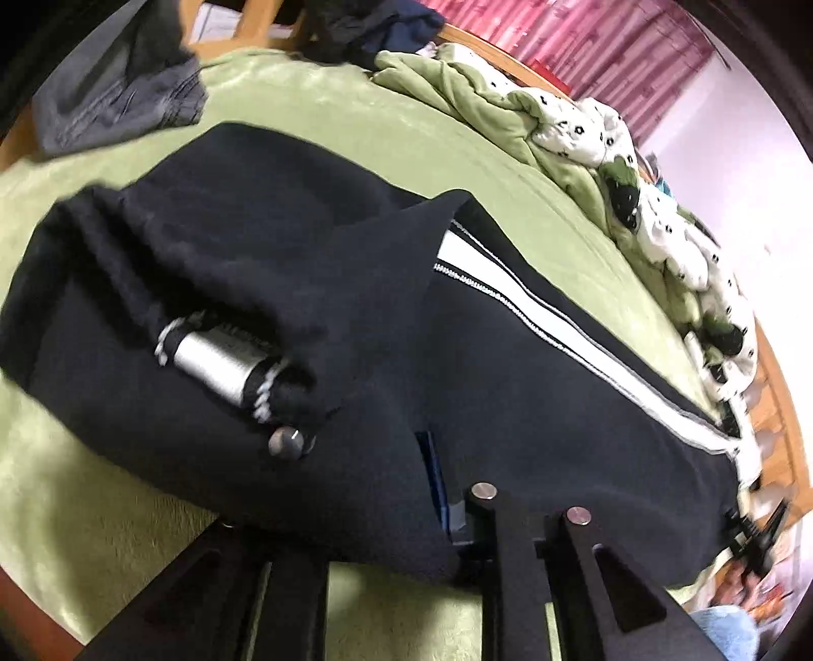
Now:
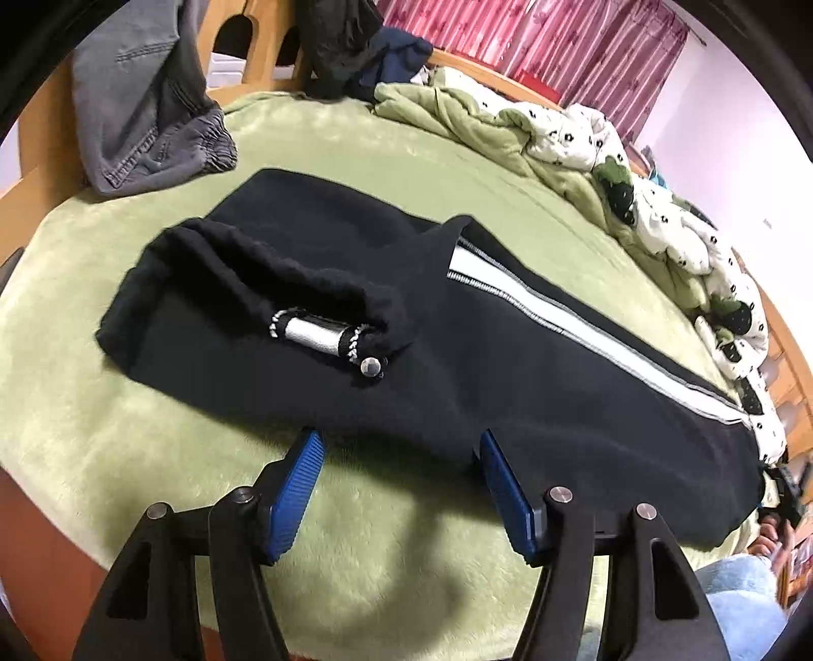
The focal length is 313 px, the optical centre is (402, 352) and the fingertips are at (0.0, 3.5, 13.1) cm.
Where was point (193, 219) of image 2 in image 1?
[91, 184]
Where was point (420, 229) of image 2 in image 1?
[401, 204]
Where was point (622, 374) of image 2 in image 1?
[621, 401]
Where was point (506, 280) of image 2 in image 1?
[504, 279]
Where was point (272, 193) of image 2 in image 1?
[227, 150]
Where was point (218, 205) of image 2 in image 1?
[159, 163]
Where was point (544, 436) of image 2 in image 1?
[528, 484]
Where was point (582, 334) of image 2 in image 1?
[586, 351]
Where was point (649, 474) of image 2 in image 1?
[632, 516]
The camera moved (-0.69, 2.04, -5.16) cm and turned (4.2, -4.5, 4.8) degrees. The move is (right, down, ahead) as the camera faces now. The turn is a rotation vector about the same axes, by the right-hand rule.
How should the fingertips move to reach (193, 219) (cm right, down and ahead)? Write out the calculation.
Match in image 1: (91, 184)
Lens distortion: too large to triangulate
Depth by eye ≈ 12.1 cm
Right of the camera ≈ -10.6 cm
Down from the camera ≈ -6.7 cm
Offset = (right, down, depth) - fingertips = (-10.6, -6.7, 12.1) - (0.0, 3.5, 13.1) = (-10.6, -10.2, -1.0) cm
Between the fingers? no
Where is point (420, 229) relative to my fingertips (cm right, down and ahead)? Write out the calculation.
Match in image 1: (401, 204)
Lens distortion: small
Without the rotation = (401, 204) rotated by (-4.2, 4.5, -4.8) degrees = (414, 231)
Shift in x = 414 - 420 = -6 px, too small to triangulate
Depth by eye ≈ 25.2 cm
Right of the camera ≈ 1.6 cm
Down from the camera ≈ -10.5 cm
Offset = (right, down, depth) - fingertips = (1.6, -10.5, 25.2) - (0.0, 3.5, 13.1) = (1.6, -14.0, 12.1) cm
Between the fingers? no
